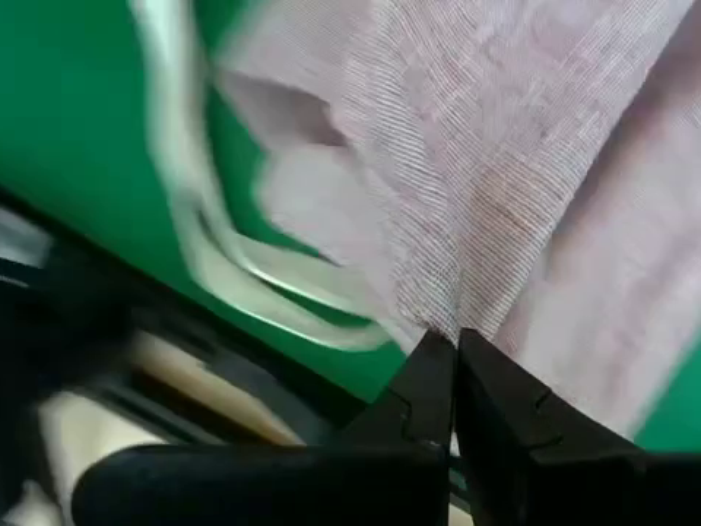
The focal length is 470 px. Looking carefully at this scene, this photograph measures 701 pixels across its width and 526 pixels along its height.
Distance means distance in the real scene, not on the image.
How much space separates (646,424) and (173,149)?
1.014 ft

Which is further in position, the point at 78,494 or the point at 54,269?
the point at 54,269

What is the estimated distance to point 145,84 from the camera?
0.256 metres

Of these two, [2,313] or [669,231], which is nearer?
[2,313]

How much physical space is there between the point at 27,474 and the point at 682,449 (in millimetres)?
327

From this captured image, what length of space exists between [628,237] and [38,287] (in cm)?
28.4

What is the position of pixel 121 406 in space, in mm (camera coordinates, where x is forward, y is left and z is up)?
(272, 126, -80)

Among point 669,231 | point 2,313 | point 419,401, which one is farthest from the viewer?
point 669,231

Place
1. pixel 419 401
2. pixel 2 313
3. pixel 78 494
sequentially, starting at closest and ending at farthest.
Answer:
1. pixel 78 494
2. pixel 419 401
3. pixel 2 313

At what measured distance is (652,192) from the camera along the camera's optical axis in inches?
9.02

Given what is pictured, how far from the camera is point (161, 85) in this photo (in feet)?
0.834

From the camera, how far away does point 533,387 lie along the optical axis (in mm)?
72

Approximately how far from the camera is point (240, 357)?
256 millimetres

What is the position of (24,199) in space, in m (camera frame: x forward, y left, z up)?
(0.274, 0.178, 0.035)

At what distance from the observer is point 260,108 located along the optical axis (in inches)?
9.66

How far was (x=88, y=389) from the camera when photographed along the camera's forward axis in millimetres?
221

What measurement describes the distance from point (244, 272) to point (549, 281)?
0.534 ft

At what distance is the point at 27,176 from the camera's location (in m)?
0.272

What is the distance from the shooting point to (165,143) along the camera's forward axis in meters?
0.251

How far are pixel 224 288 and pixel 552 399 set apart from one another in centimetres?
21.7

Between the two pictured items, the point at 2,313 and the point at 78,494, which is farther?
the point at 2,313

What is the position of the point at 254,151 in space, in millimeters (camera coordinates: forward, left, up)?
(256, 50, 59)

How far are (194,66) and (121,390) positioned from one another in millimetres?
178
